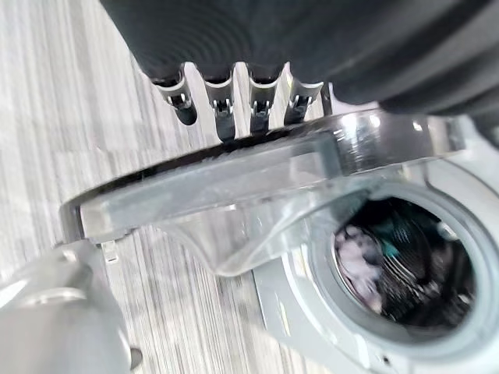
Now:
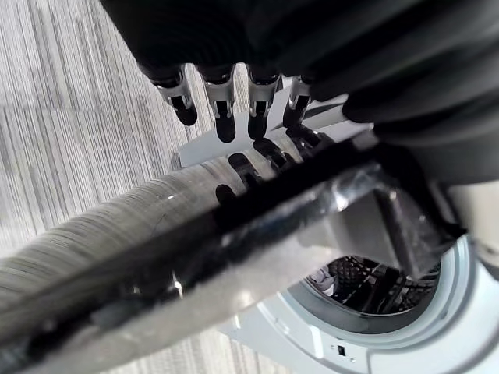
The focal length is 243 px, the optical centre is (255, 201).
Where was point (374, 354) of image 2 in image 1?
[417, 368]
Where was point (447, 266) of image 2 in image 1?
[482, 290]
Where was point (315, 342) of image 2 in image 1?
[361, 353]
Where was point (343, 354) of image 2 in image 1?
[388, 365]
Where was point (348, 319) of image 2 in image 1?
[393, 334]
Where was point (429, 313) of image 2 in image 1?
[468, 332]
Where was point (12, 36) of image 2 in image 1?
[121, 96]
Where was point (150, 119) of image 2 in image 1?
hidden
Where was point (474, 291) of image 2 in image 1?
out of view
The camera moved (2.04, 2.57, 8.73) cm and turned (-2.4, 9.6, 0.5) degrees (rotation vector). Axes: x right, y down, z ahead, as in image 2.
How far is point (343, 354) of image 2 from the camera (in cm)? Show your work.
Same point in image 1: (388, 365)
Lens distortion: small
With the camera's turn undone = (388, 365) rotated by (2.4, -9.6, -0.5) degrees = (338, 339)
Shift in y = 339 - 354 = -15 px
Pixels from centre = 339 - 201 = 138 px
Depth = (focal length * move down - pixels from centre * move ahead) / shift = (243 * 2.57 - 138 * 8.73) / (-15) = (624.51 - 1204.74) / (-15) = -580.23 / (-15) = 38.7 cm
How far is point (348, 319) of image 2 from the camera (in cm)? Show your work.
Same point in image 1: (393, 334)
Lens distortion: small
With the camera's turn undone = (393, 334) rotated by (2.4, -9.6, -0.5) degrees = (342, 311)
Shift in y = 311 - 319 = -8 px, too small to triangulate
Estimated depth: about 41.0 cm
